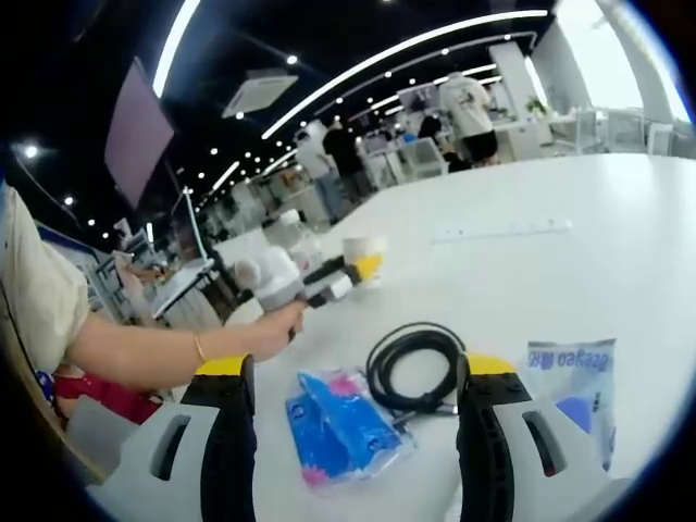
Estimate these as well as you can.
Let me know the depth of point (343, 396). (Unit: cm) Around 21 cm
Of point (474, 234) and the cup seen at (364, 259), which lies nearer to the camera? The cup seen at (364, 259)
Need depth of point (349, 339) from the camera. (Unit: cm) Around 31 cm
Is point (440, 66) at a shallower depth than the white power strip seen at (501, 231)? No
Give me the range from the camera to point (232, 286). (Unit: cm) Around 83 cm
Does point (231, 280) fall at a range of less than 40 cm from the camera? No
